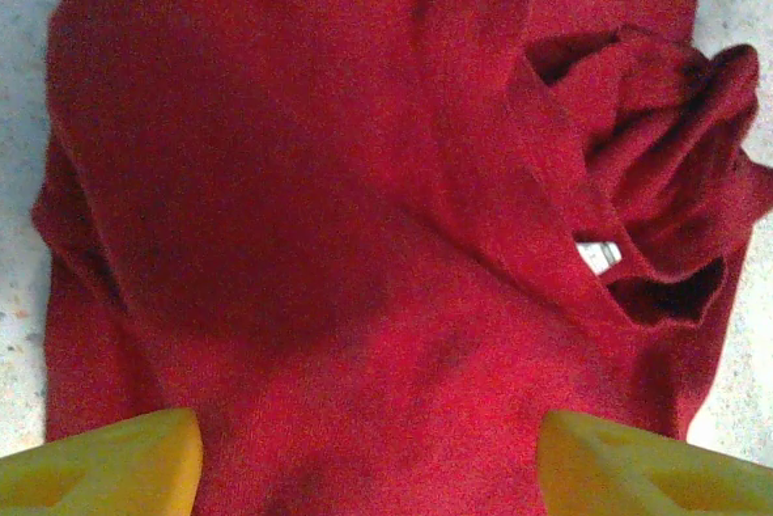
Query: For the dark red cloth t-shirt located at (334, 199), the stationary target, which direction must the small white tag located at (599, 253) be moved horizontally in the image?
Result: left
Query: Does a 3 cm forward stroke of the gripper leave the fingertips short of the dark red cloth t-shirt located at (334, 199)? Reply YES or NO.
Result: YES
